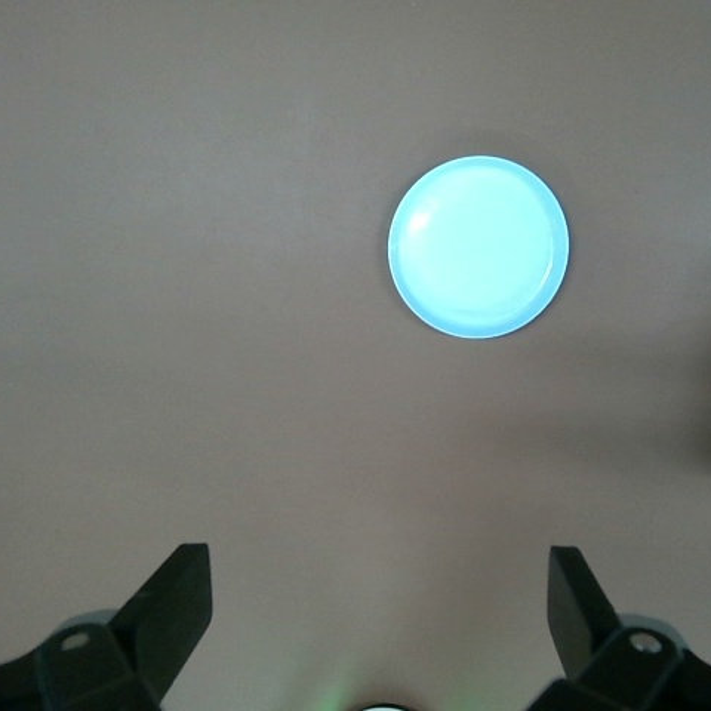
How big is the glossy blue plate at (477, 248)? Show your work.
Actual size ≈ 18.5 cm
Opposite edges: (414, 312), (543, 183)
Size in pixels = √((543 - 414)² + (312 - 183)²) = 182 px
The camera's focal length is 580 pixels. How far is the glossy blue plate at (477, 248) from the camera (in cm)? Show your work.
Depth = focal length × actual size / size in pixels = 580 × 18.5 / 182 = 59.0 cm
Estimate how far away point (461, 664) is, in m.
0.695
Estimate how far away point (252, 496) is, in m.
0.680
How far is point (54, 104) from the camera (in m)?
0.621
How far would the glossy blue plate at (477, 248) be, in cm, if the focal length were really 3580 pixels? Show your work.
Depth = focal length × actual size / size in pixels = 3580 × 18.5 / 182 = 363.9 cm
